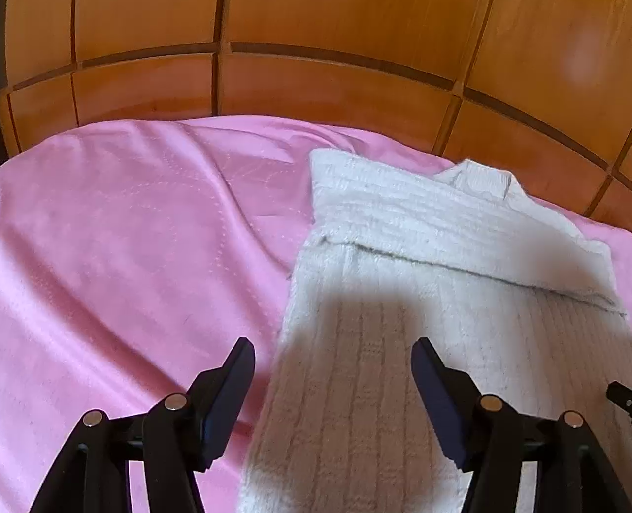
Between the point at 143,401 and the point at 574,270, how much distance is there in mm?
427

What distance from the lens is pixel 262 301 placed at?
22.6 centimetres

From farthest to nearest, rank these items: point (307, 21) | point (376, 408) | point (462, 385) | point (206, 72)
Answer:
point (206, 72) > point (307, 21) > point (376, 408) > point (462, 385)

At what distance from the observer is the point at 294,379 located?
17.1cm

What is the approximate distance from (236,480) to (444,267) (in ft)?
0.768

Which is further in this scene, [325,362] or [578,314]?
[578,314]

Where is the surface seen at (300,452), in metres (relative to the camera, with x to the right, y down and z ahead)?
(-0.010, 0.105, 0.139)

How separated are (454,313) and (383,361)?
0.257ft

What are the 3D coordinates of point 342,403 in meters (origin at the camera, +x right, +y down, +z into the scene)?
(0.015, 0.087, 0.164)

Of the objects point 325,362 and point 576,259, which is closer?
point 325,362

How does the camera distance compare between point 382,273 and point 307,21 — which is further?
point 307,21

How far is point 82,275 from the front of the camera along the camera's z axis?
0.215 meters

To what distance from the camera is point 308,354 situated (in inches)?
7.28

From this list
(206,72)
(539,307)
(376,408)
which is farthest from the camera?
(206,72)

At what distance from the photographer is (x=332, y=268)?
0.776 feet

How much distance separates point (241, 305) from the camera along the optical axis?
22.1cm

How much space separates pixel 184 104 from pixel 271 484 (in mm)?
569

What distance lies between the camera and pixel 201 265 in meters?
0.241

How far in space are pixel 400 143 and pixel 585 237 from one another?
15.01 inches

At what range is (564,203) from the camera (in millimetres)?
462

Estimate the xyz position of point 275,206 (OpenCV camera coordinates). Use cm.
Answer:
(-4.1, -5.0, 30.2)

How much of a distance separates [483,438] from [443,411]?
0.018 metres

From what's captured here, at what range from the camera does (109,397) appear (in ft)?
0.472
